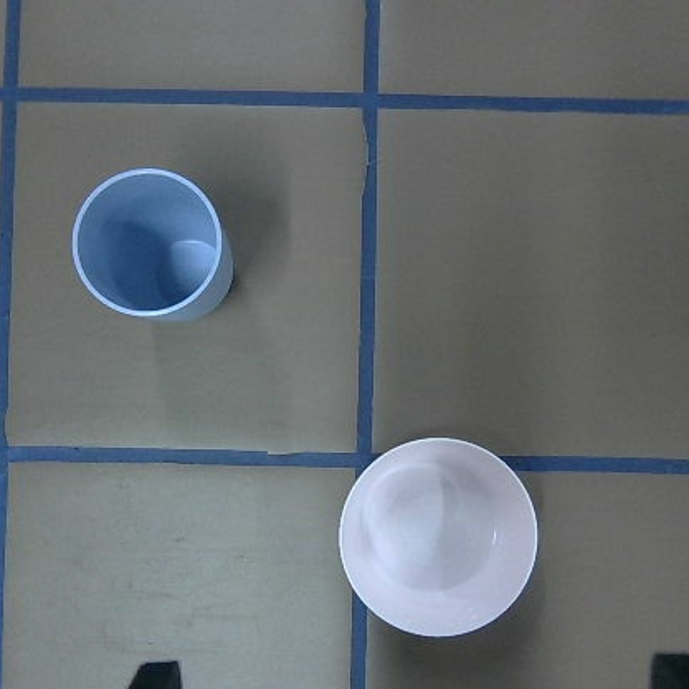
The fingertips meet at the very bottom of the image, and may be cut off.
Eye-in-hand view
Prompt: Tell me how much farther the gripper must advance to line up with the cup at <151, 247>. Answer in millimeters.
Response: 347 mm in the pointing direction.

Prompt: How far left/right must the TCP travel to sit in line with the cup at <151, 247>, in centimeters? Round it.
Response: 14 cm left, approximately.

